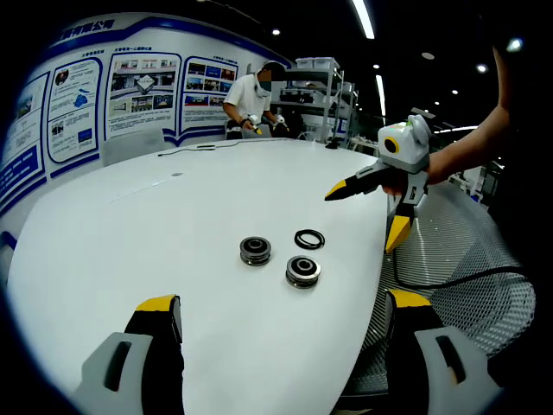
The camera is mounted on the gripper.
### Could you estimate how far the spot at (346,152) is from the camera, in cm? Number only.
143.3

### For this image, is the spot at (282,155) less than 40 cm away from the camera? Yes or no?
No.

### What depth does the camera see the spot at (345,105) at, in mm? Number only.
2978

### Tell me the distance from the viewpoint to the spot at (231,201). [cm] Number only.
38.7

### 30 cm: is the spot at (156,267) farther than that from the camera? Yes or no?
No.

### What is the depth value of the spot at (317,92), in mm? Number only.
2205

